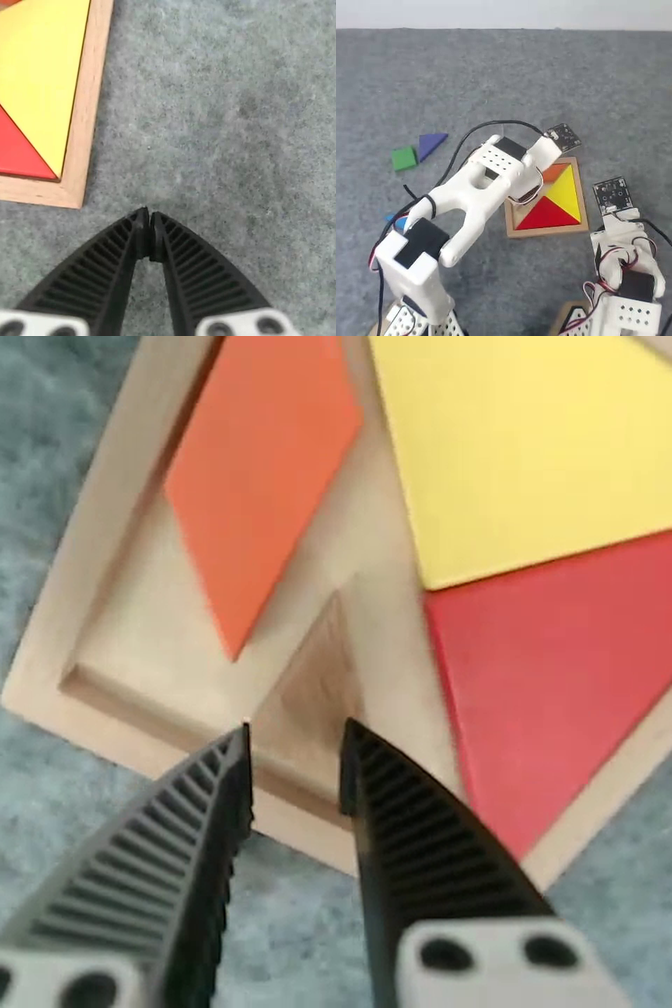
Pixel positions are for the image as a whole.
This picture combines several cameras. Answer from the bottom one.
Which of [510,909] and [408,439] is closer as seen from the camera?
[510,909]

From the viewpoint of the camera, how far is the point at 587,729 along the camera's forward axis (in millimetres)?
123

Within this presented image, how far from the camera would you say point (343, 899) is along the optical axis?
0.469 feet

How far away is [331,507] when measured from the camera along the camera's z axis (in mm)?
110

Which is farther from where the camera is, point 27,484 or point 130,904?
point 27,484

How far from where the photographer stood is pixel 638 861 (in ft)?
0.46

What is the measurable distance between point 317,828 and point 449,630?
0.05 metres

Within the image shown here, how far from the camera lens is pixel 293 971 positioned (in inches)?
6.09

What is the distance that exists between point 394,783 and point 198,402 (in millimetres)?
70

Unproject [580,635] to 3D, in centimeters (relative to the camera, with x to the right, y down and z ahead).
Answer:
(4.3, -0.7, 11.5)

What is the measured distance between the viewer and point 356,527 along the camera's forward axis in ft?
0.36

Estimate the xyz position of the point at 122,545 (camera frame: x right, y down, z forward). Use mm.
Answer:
(-38, -22, 111)

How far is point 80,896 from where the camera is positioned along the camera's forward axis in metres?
0.08

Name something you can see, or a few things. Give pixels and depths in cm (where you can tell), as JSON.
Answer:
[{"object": "orange parallelogram", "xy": [263, 475]}, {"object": "red triangle", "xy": [571, 673], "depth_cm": 11.8}, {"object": "yellow triangle", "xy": [542, 448], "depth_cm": 10.4}]

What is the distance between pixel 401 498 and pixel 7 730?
9.0 centimetres

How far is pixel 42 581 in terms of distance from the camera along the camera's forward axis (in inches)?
4.57

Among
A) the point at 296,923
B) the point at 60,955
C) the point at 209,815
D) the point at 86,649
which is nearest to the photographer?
the point at 60,955

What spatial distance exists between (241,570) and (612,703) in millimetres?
72
